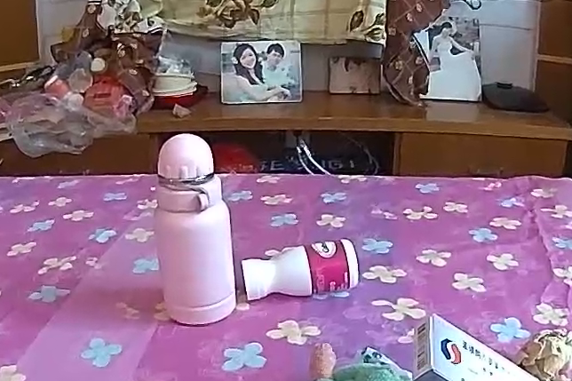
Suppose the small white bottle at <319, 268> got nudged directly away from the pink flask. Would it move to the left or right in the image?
right
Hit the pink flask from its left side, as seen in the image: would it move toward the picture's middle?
yes
